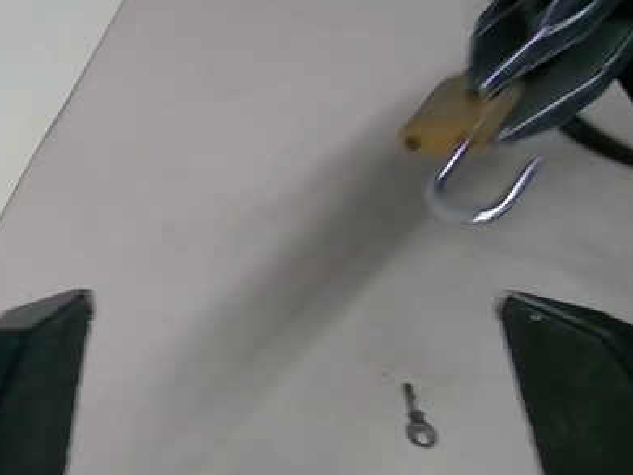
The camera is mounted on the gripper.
<question>distance from camera to the surface at (368, 313)? I need it in centimetres.</question>
<answer>29.1 cm</answer>
<question>Distance, the surface at (363, 321) to the key at (416, 414)? I need it in centimetres.</question>
<answer>4.8 cm</answer>
<question>Given the surface at (16, 372) and the key at (416, 414), return the one closer to the camera.</question>
<answer>The surface at (16, 372)</answer>
<question>Depth of the surface at (42, 174) from the viewer? I need it in centimetres.</question>
<answer>30.9 cm</answer>
<question>What's the camera's distance to the surface at (569, 376)? I need it in centimetres.</question>
<answer>8.7 cm</answer>
<question>Of the two, the surface at (585, 401) and the surface at (363, 321), which one is farther back?</question>
<answer>The surface at (363, 321)</answer>
<question>Depth to the surface at (162, 234), please. I need it in centimetres.</question>
<answer>29.6 cm</answer>
